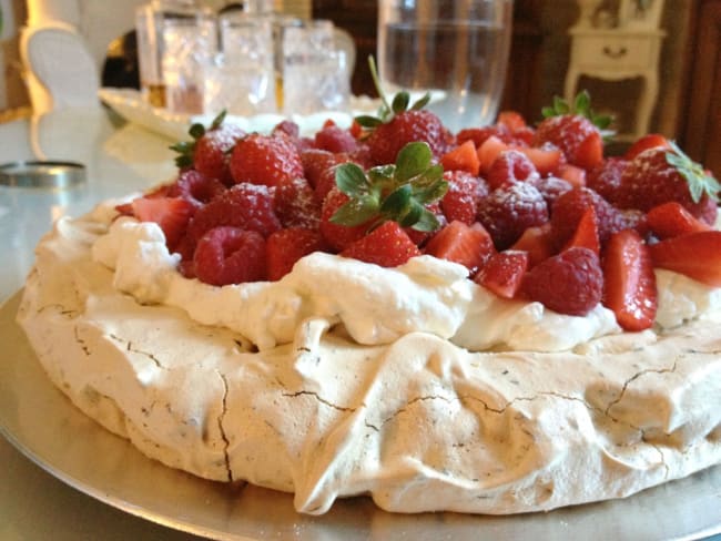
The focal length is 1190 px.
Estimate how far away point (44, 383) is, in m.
0.365
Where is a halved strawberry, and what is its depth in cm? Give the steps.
Position in the image: (629, 281)
Endpoints: (622, 231), (637, 330)
Span in the image = sqrt((637 - 622)^2 + (330 - 231)^2) = 100 px
True span: about 3.1 cm
Distance from the camera = focal length * true span / span in the image = 1190 * 3.1 / 100 = 36.9 cm
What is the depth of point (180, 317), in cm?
35.8
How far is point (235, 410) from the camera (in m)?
0.320
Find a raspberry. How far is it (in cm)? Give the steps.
Position in the image: (237, 211)
Endpoints: (191, 221), (272, 204)
Span in the image = sqrt((272 - 191)^2 + (221 - 204)^2) = 83 px
True span: about 2.7 cm
Distance from the camera = focal length * true span / span in the image = 1190 * 2.7 / 83 = 38.7 cm
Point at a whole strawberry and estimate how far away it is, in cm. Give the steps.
Position in the image: (402, 126)
Endpoints: (356, 118), (453, 136)
Span in the image = sqrt((453 - 356)^2 + (136 - 118)^2) = 99 px
True span: about 3.4 cm
Distance from the camera = focal length * true span / span in the image = 1190 * 3.4 / 99 = 40.9 cm
